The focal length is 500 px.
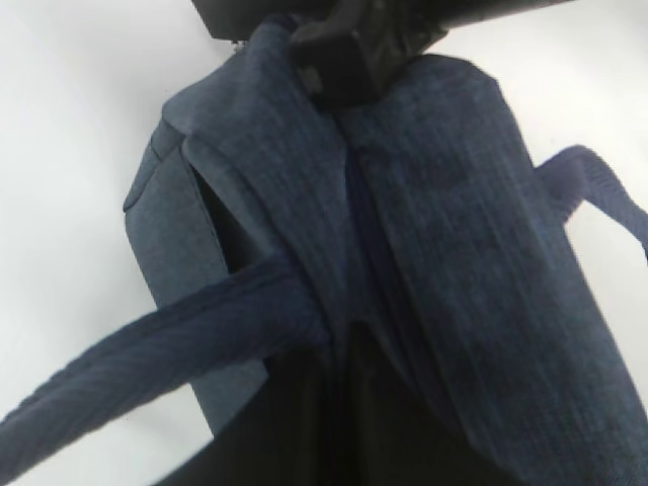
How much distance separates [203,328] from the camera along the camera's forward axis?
0.342 ft

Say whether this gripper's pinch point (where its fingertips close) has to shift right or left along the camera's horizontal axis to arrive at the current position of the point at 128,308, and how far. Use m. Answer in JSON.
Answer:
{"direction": "left", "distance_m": 0.109}

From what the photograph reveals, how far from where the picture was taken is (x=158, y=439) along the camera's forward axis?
277 mm

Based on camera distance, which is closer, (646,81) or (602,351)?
(602,351)

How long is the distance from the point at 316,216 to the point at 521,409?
5.6 centimetres

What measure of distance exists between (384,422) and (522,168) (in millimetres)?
53

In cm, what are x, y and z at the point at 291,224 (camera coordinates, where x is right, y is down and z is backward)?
(-0.7, -0.1, -10.7)

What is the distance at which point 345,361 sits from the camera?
0.100m

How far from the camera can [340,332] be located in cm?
10.8

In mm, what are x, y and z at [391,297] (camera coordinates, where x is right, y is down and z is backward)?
(15, 16, -111)

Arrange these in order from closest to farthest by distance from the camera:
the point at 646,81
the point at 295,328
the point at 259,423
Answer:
the point at 259,423
the point at 295,328
the point at 646,81

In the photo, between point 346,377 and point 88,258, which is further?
point 88,258

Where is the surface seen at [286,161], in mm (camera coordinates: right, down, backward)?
(-8, -14, -109)

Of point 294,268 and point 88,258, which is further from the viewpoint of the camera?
point 88,258

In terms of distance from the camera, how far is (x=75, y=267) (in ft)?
0.870

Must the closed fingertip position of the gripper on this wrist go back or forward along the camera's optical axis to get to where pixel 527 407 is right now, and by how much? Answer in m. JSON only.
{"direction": "back", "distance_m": 0.025}

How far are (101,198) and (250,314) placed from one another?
7.64 inches

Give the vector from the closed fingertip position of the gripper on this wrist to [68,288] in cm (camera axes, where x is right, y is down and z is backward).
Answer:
(-13.7, 0.1, -14.4)

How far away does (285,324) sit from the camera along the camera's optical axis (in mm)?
107

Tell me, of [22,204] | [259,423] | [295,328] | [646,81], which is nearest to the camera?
[259,423]

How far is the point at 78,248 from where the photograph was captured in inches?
10.44

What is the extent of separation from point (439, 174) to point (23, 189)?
0.238 meters

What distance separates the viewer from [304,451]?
70 millimetres

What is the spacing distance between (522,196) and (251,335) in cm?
6.1

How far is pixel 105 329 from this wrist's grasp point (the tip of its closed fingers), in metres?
0.192

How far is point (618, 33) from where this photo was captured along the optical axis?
13.76 inches

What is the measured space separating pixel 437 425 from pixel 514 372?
0.028 metres
